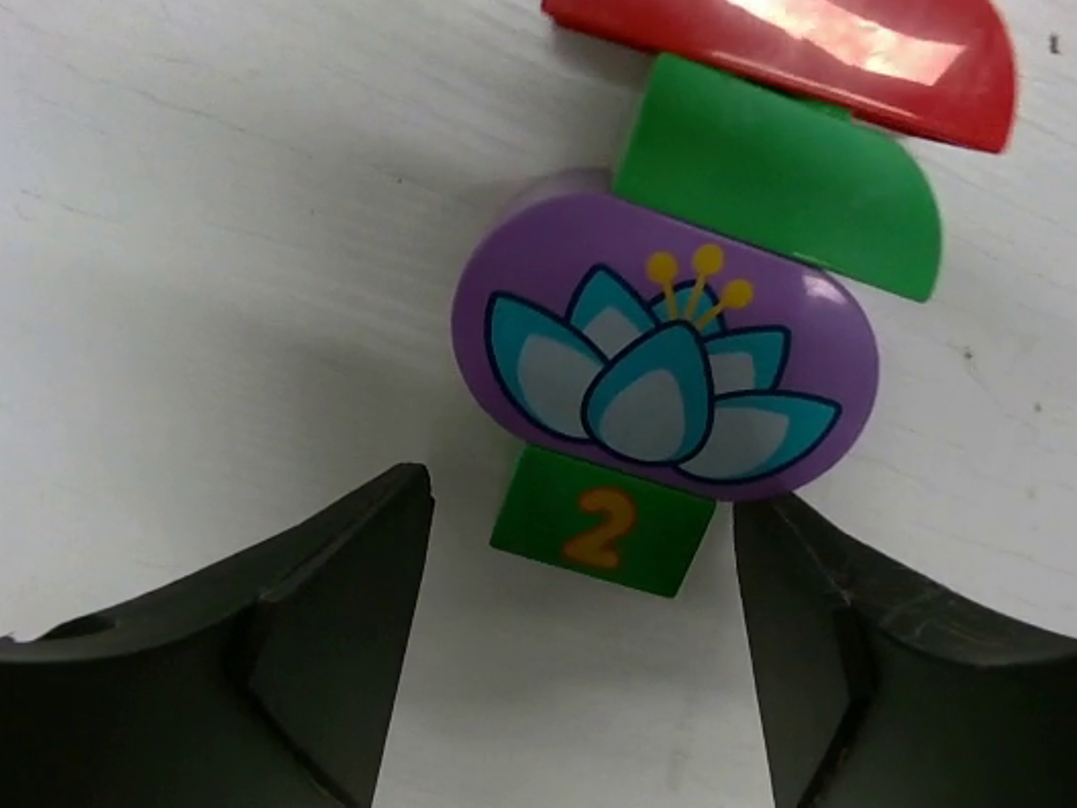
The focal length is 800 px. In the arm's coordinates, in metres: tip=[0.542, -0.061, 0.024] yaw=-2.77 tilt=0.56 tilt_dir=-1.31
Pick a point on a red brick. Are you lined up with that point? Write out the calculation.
Red brick: pixel (786, 21)
Spot straight below the gripper: (577, 485)
Offset right in the picture: about 0.029 m
Offset up in the picture: about 0.077 m
Picture right, in the arm's axes = (cos(yaw), sin(yaw)) = (cos(-2.77), sin(-2.77)) = (-0.932, -0.363)
Picture up, in the arm's axes = (-sin(yaw), cos(yaw)) = (0.363, -0.932)
Move = offset right * picture right + offset up * picture up = 0.029 * (-0.932, -0.363) + 0.077 * (0.363, -0.932) = (0.001, -0.082) m
Target = tip + move = (0.542, -0.061) + (0.001, -0.082) = (0.543, -0.143) m
Length of the move = sqrt(0.001^2 + (-0.082)^2) = 0.082 m
Lined up (within 0.02 m)? 0.082 >= 0.02, so no
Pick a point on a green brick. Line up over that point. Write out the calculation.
Green brick: pixel (786, 174)
Spot straight below the gripper: (577, 485)
Offset right in the picture: about 0.028 m
Offset up in the picture: about 0.057 m
Picture right, in the arm's axes = (cos(yaw), sin(yaw)) = (cos(-2.77), sin(-2.77)) = (-0.932, -0.363)
Picture up, in the arm's axes = (-sin(yaw), cos(yaw)) = (0.363, -0.932)
Move = offset right * picture right + offset up * picture up = 0.028 * (-0.932, -0.363) + 0.057 * (0.363, -0.932) = (-0.005, -0.063) m
Target = tip + move = (0.542, -0.061) + (-0.005, -0.063) = (0.537, -0.124) m
Length of the move = sqrt((-0.005)^2 + (-0.063)^2) = 0.063 m
Already lined up (within 0.02 m)? 0.063 >= 0.02, so no
